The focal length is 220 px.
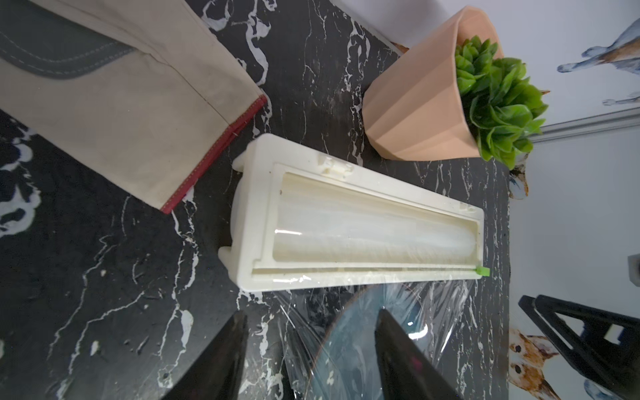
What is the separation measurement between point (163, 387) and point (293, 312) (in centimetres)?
11.4

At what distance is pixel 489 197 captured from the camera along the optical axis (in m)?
0.530

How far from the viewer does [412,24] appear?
1.092ft

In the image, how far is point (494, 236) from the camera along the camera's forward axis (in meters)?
0.537

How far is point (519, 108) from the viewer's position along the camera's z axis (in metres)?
0.187

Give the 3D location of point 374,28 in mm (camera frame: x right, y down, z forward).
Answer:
(94, -241, 344)

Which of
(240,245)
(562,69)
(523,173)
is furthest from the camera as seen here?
(523,173)

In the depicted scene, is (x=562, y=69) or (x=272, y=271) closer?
(x=272, y=271)

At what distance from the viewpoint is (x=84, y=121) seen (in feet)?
0.475

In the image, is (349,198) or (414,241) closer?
(349,198)

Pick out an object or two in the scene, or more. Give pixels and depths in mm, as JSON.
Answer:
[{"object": "wrap", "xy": [432, 305], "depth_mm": 375}, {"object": "glove", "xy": [121, 103], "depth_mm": 155}]

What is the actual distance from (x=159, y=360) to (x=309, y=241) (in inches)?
5.61

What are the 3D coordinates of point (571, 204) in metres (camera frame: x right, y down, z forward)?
(0.626, 0.019, 0.541)

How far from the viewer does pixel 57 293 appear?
140 mm

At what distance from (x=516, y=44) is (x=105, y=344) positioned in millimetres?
594

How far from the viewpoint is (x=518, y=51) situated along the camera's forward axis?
0.362m

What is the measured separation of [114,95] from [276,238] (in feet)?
0.474

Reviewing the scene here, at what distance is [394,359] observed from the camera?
0.245 ft
